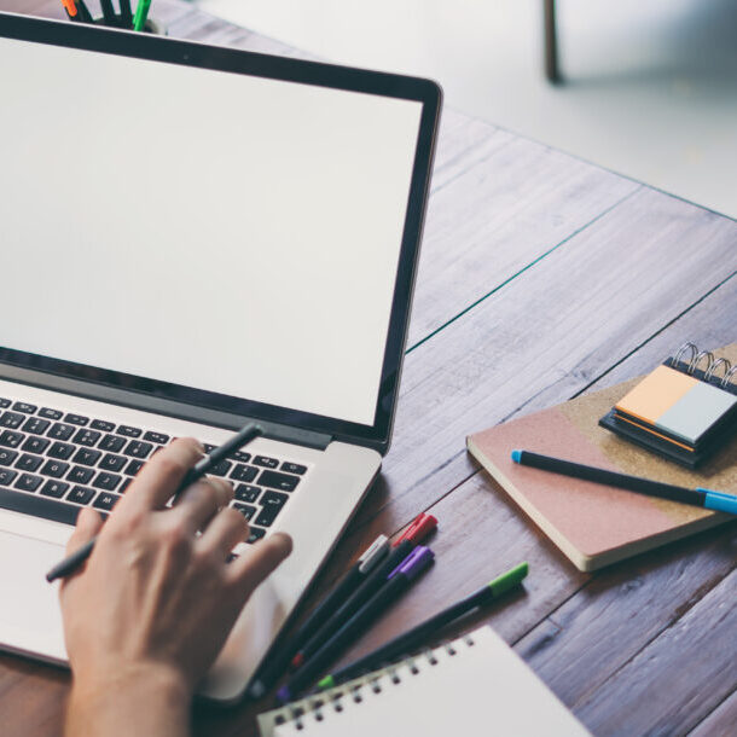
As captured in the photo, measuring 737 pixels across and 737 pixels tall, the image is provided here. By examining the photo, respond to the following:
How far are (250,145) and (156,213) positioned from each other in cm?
11

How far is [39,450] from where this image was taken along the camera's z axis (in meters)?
0.81

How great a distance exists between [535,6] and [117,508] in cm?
322

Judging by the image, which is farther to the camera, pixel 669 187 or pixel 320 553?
pixel 669 187

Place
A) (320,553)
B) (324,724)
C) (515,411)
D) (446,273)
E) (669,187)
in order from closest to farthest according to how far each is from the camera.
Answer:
(324,724) → (320,553) → (515,411) → (446,273) → (669,187)

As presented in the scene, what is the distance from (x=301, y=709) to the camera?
629 millimetres

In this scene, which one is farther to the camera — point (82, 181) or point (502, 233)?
point (502, 233)

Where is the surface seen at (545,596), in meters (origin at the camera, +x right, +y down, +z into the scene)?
(0.14, 0.18, 0.72)

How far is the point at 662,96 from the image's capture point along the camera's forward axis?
2.89m

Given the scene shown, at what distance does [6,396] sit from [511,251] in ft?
1.87

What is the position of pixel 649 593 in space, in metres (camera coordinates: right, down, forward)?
(0.22, 0.17, 0.71)

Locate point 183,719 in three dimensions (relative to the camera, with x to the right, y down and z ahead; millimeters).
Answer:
(-118, 223, 589)

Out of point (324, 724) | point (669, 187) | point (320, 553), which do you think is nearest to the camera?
point (324, 724)

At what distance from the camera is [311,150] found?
0.75 m

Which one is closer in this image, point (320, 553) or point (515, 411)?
point (320, 553)

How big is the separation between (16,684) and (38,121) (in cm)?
47

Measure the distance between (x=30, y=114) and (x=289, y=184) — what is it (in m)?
0.26

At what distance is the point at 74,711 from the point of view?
60 centimetres

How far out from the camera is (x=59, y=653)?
2.19 feet

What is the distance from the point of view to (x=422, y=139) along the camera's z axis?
2.34 feet

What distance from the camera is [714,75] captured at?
9.69 ft

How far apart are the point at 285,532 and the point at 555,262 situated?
0.49 meters

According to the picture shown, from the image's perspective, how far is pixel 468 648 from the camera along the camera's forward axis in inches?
25.7
